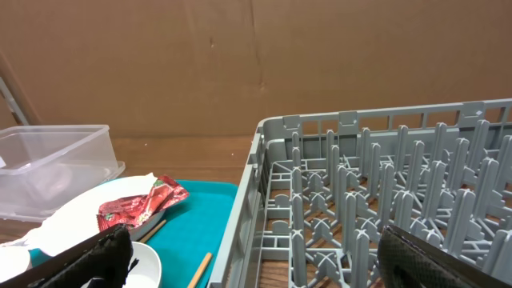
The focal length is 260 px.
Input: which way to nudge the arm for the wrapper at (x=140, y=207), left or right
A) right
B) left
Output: B) left
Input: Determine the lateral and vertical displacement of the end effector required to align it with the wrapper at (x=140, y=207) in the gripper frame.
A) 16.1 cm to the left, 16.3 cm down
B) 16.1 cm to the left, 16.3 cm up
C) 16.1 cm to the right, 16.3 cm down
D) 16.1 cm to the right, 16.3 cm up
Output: A) 16.1 cm to the left, 16.3 cm down
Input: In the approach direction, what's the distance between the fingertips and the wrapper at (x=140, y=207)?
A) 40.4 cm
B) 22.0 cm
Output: B) 22.0 cm
